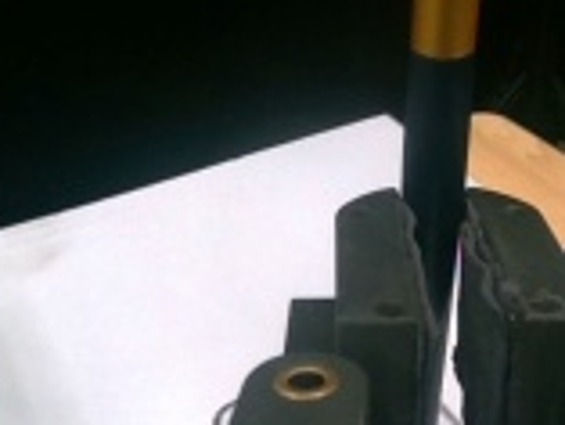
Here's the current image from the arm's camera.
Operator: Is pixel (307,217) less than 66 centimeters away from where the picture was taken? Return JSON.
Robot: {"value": true}
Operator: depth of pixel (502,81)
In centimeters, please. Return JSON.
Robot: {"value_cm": 145.3}
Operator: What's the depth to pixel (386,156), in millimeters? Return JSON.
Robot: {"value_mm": 551}
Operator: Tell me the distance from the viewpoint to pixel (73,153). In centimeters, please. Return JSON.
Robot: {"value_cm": 94.1}
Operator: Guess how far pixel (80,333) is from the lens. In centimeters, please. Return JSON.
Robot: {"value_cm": 42.3}
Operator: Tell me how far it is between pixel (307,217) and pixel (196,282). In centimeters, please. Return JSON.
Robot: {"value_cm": 8.7}
